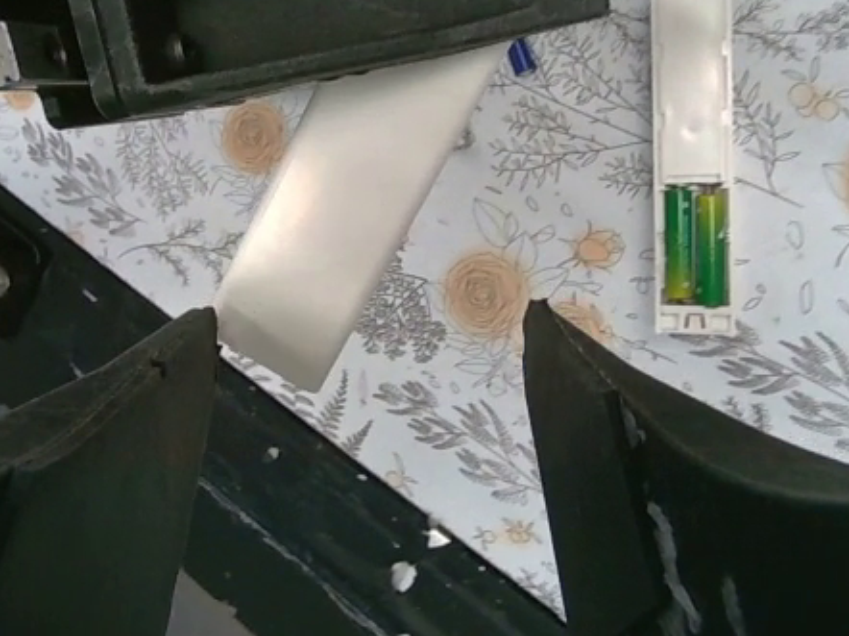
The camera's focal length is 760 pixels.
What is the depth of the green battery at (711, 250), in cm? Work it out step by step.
Physical size ~ 4.3 cm
Edges: (711, 193), (711, 306)
Apparent size = 306 - 193 = 113 px
Depth = focal length * physical size / apparent size = 760 * 4.3 / 113 = 28.9 cm
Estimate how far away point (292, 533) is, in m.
0.397
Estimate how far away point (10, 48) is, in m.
0.110
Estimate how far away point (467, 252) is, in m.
0.350
